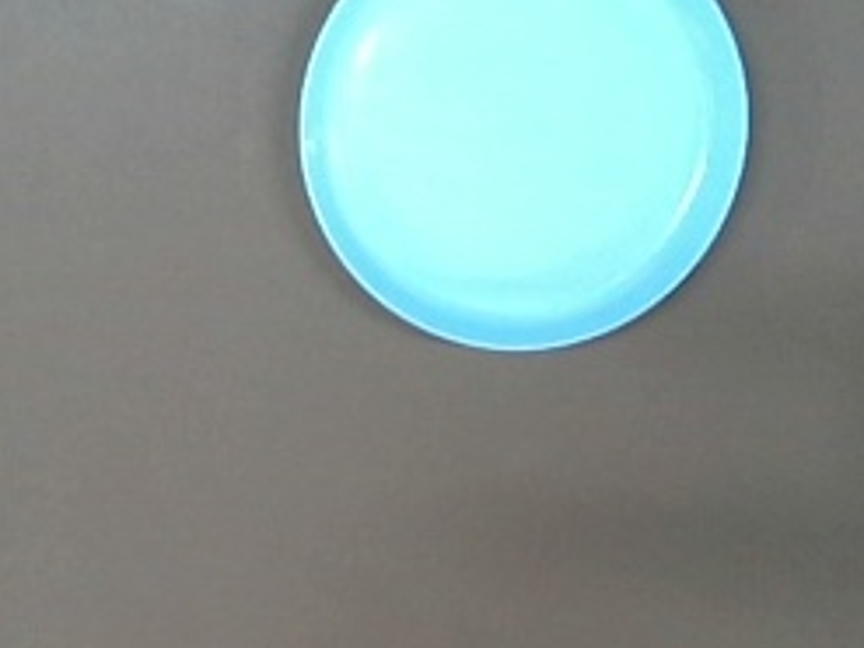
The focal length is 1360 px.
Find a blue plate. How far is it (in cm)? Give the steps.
Pixel: (526, 85)
Edges: (302, 124), (746, 124)
Size in pixels = 746 - 302 = 444 px
Physical size ≈ 18.5 cm
Distance = focal length * physical size / size in pixels = 1360 * 18.5 / 444 = 56.7 cm
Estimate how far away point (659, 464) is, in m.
0.610
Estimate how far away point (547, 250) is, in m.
0.589
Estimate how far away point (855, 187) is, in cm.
57.8
